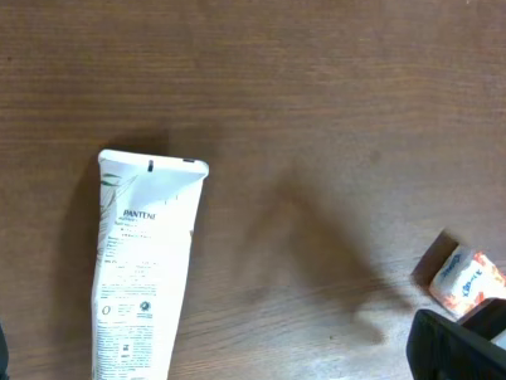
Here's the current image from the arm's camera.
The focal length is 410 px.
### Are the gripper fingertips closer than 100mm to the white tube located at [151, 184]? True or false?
False

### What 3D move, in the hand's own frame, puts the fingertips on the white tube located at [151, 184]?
Left by 37mm, down by 42mm, forward by 172mm

